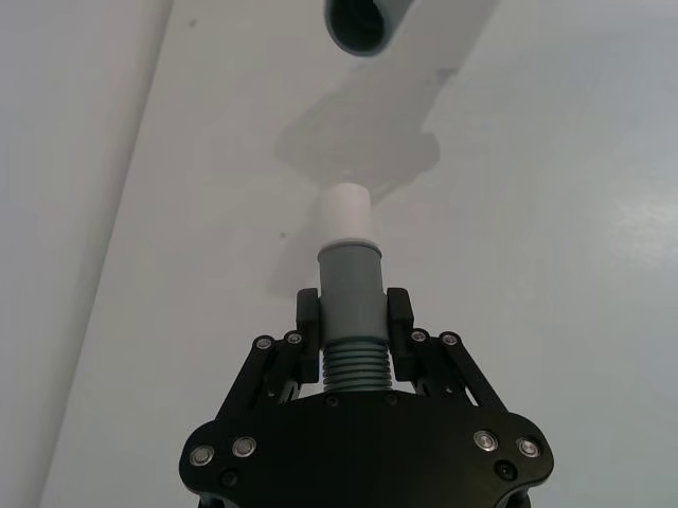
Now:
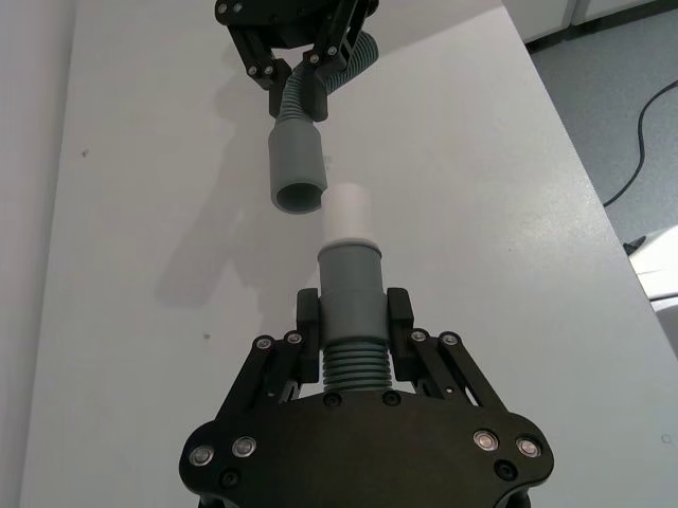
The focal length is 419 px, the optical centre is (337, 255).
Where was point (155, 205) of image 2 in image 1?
[260, 93]
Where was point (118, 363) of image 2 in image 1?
[197, 244]
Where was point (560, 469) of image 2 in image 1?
[663, 480]
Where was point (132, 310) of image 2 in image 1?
[220, 196]
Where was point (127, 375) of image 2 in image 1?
[204, 257]
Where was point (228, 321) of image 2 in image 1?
[313, 227]
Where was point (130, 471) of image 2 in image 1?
[192, 348]
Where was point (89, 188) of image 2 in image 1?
[198, 64]
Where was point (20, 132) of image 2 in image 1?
out of view
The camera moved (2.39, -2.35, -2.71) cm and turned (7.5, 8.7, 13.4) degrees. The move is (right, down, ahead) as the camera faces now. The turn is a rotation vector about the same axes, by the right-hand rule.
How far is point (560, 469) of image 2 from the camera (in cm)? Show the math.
Same point in image 1: (663, 480)
Lens distortion: small
With the camera's turn undone = (663, 480) rotated by (-7.5, -8.7, -13.4) degrees = (634, 452)
Shift in x = 634 − 560 = 74 px
Pixels from centre = 634 − 337 = 297 px
Depth = (focal length × move right − pixels from centre × move ahead) / shift = (419 × 2.39 − 297 × (-2.71)) / 74 = (1001.41 − (-804.87)) / 74 = 1806.28 / 74 = 24.4 cm
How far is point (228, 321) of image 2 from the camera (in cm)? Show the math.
Same point in image 1: (313, 227)
Lens distortion: small
With the camera's turn undone = (313, 227) rotated by (-7.5, -8.7, -13.4) degrees = (249, 296)
Shift in y = 296 − 321 = -25 px
Pixels from centre = 296 − 255 = 41 px
Depth = (focal length × move down − pixels from centre × move ahead) / shift = (419 × (-2.35) − 41 × (-2.71)) / (-25) = (-984.65 − (-111.11)) / (-25) = -873.54 / (-25) = 34.9 cm
